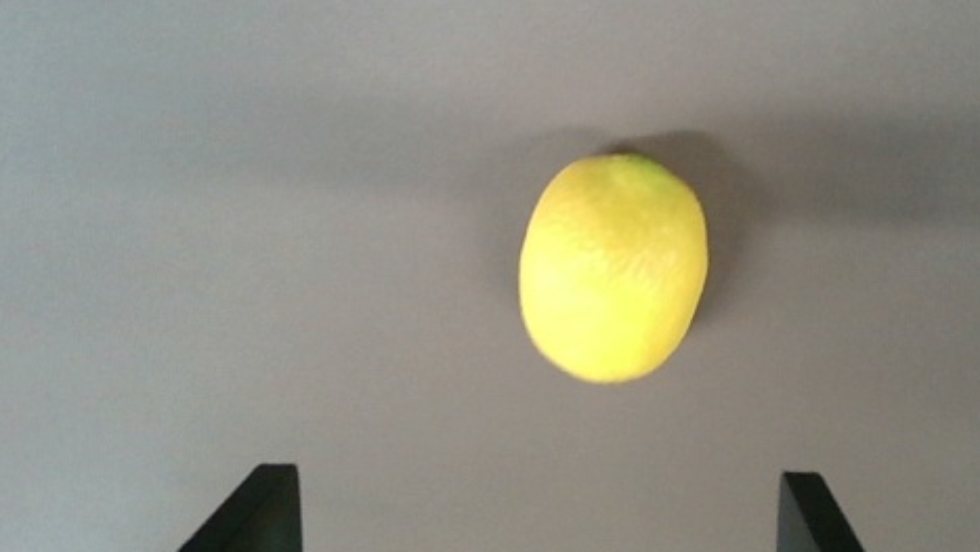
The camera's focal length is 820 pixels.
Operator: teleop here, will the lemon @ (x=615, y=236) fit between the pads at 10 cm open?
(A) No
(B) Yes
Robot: B
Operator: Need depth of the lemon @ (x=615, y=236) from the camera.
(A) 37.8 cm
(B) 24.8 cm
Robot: B
